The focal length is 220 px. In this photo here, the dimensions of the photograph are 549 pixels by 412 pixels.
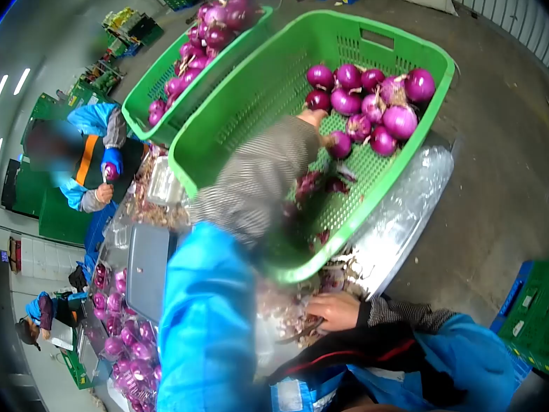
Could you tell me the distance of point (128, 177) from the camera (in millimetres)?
863

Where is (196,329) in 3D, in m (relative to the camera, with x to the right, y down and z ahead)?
(-0.077, 0.122, 0.177)

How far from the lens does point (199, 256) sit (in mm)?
229

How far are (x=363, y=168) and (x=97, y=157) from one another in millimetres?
1053

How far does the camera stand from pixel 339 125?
62.5cm

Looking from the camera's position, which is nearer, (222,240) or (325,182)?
(222,240)

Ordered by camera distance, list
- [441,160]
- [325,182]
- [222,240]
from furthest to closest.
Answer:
[325,182]
[441,160]
[222,240]

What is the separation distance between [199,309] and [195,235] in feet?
0.28

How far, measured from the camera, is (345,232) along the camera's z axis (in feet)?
0.91

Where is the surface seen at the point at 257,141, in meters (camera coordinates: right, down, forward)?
(-0.025, -0.096, 0.309)

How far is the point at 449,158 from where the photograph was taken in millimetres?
400

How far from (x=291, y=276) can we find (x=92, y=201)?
97.9cm

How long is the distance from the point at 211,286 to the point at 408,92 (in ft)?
1.78

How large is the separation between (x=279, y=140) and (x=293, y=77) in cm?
39.1

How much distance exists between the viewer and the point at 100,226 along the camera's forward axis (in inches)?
83.58

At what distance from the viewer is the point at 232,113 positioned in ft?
1.69

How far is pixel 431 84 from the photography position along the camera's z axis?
1.077 feet

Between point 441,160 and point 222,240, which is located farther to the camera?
point 441,160

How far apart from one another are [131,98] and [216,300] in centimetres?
86.1

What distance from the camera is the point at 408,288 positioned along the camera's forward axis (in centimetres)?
99.2

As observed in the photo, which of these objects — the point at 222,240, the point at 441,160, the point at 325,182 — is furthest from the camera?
the point at 325,182

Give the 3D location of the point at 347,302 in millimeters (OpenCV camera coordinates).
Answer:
(142, 187, 372)
